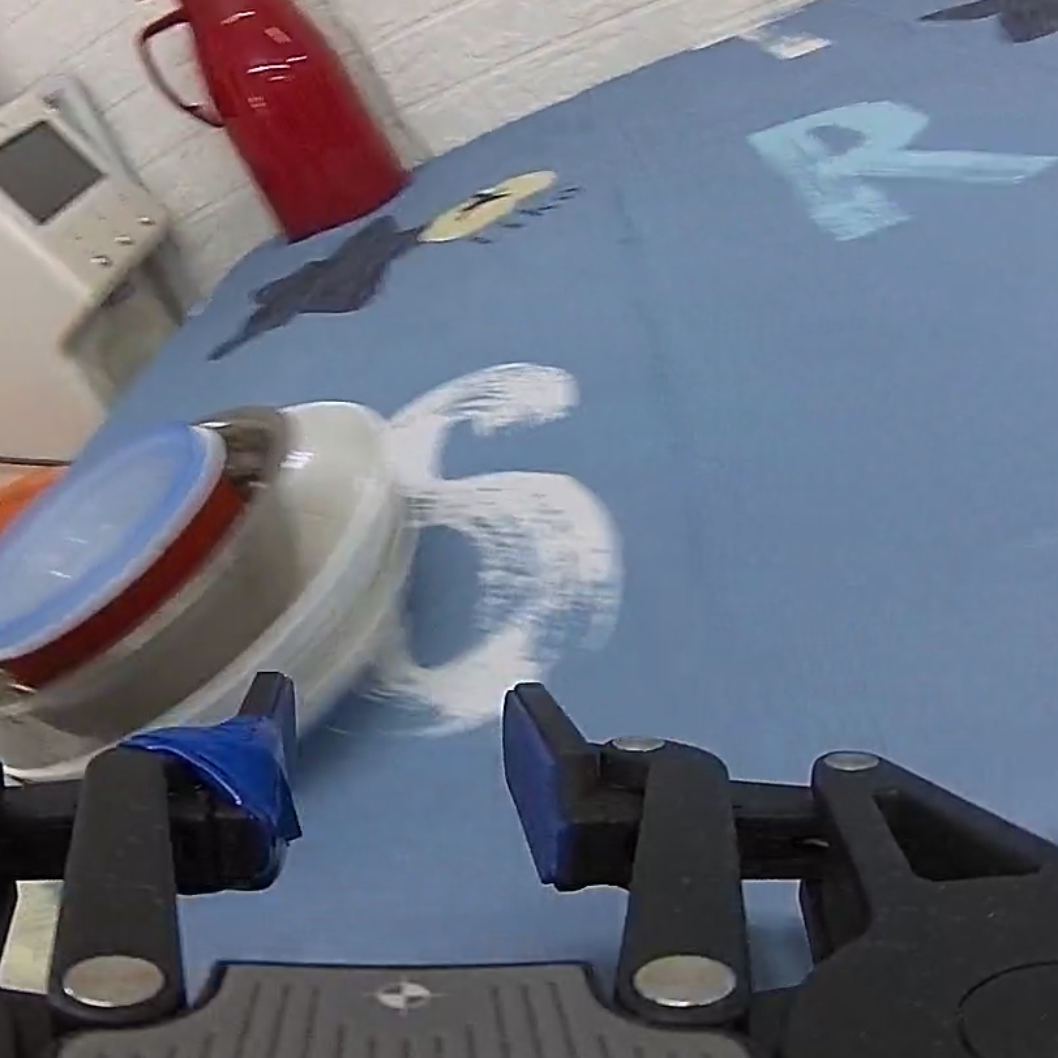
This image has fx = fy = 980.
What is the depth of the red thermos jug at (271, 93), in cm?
91.5
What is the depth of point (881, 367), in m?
0.301
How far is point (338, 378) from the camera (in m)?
0.537
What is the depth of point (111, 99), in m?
0.975
